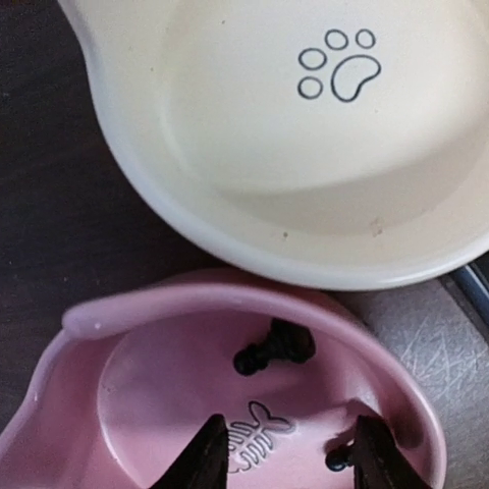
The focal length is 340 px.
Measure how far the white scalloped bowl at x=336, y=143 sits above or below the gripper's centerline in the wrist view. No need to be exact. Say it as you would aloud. Up: eight centimetres
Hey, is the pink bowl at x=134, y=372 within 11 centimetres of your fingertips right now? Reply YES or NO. YES
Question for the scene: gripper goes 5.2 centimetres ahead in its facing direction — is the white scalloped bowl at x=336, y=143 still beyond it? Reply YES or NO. NO
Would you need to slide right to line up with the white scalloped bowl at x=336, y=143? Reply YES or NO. YES
